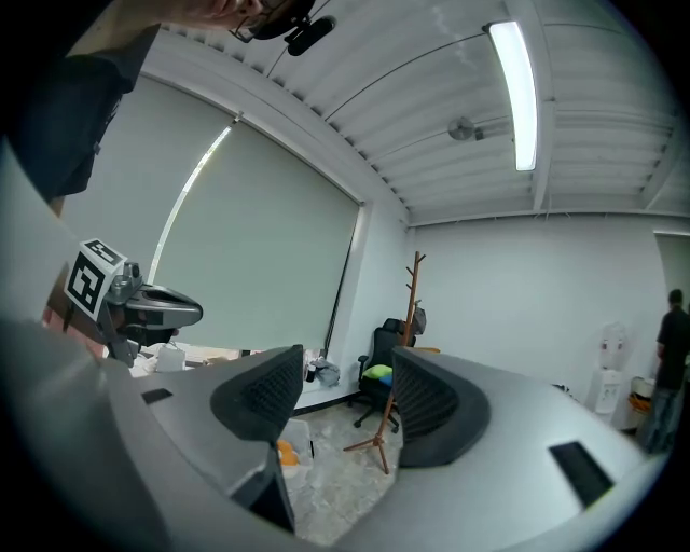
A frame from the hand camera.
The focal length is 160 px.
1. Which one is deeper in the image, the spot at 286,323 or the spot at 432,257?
The spot at 432,257.
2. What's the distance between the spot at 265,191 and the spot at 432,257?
2.63 m.
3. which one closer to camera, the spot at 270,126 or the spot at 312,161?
The spot at 270,126.
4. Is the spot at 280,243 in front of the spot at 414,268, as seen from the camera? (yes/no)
No.
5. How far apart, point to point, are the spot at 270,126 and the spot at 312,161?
0.64 m.
